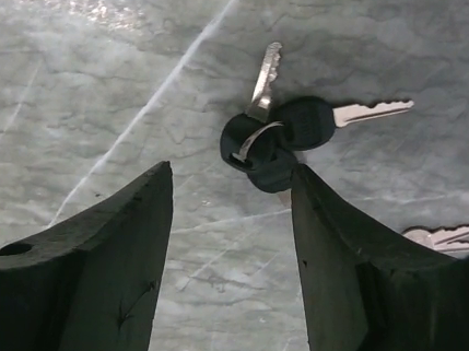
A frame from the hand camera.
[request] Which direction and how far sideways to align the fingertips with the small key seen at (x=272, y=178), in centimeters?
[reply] It's 1.7 centimeters to the right.
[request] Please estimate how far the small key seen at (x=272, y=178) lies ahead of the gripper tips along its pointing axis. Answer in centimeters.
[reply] Estimated 1.6 centimeters.
